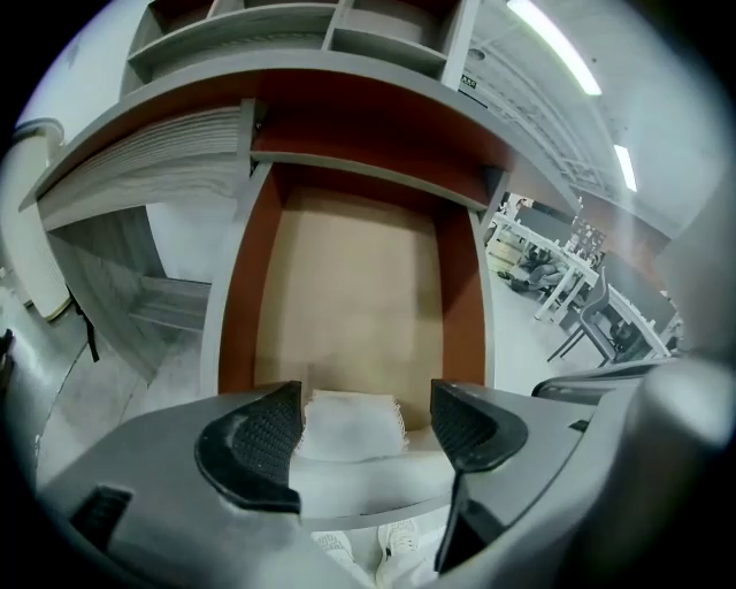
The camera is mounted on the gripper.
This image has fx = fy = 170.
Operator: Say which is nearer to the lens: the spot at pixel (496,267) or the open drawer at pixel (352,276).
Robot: the open drawer at pixel (352,276)
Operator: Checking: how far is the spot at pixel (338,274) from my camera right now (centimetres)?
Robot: 15.3 cm
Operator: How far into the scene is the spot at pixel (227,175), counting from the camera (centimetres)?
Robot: 9.4 cm
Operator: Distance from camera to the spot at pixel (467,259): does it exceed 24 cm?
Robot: no
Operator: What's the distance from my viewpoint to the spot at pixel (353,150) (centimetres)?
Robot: 10.2 cm
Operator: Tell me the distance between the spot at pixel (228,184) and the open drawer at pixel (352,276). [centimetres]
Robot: 12.8 cm
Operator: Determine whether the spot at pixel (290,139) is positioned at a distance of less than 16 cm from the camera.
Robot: yes
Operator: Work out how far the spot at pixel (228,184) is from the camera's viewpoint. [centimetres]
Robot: 9.8 cm
